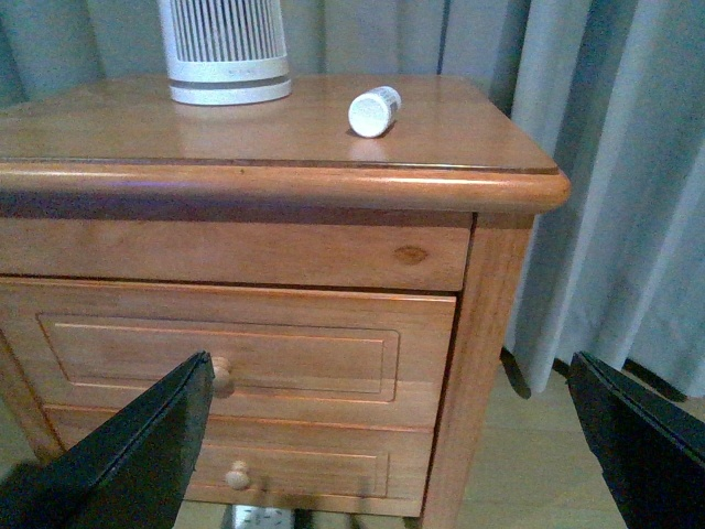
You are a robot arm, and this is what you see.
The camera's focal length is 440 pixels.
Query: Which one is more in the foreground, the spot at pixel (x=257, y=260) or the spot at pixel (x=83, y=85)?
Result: The spot at pixel (x=257, y=260)
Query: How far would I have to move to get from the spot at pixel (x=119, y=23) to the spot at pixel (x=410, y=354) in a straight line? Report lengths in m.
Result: Approx. 0.605 metres
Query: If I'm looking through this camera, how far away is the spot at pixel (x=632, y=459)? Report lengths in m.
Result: Approx. 0.081 metres
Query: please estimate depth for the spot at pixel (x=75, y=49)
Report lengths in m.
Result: Approx. 0.613 metres
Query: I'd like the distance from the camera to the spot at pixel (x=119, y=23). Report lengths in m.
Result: Approx. 0.603 metres
